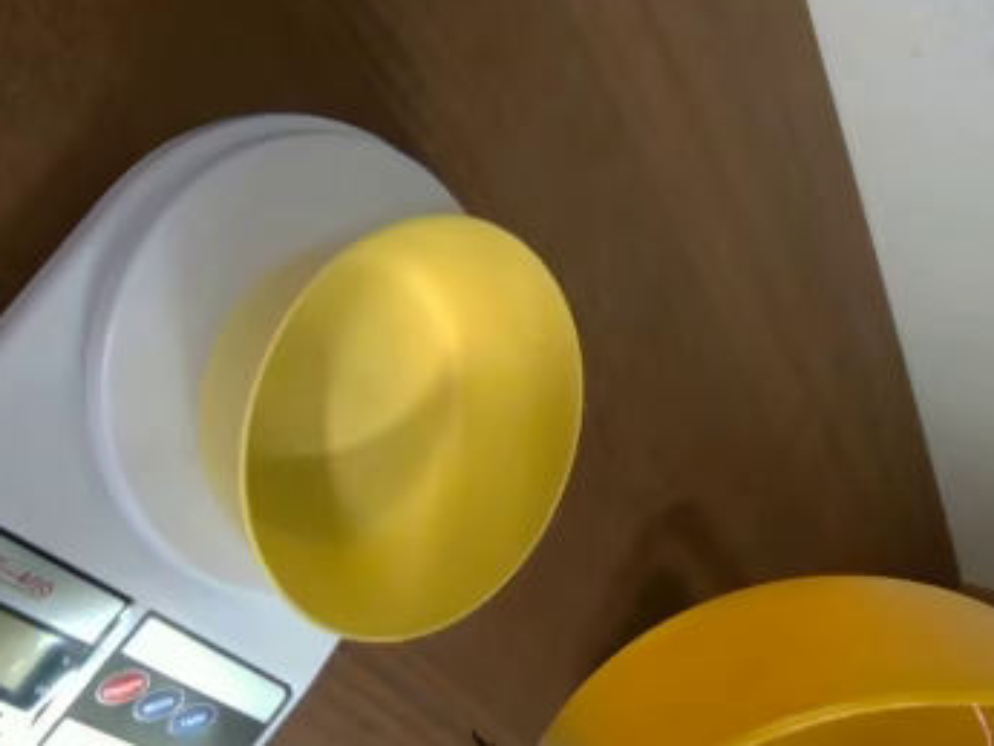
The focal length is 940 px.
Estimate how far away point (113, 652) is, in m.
0.276
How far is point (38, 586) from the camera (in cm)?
25.4
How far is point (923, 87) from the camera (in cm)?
49.6
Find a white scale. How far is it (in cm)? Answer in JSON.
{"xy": [27, 617], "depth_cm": 25.5}
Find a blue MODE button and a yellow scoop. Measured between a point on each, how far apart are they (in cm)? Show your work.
Blue MODE button: at (159, 701), depth ≈ 29.2 cm
Yellow scoop: at (390, 442), depth ≈ 30.6 cm
Gap in the image plane ≈ 10.8 cm
Depth gap = 30.6 - 29.2 = 1.4 cm
Total distance = √(gap in the image plane² + depth gap²) = √(10.8² + 1.4²) = 10.9 cm
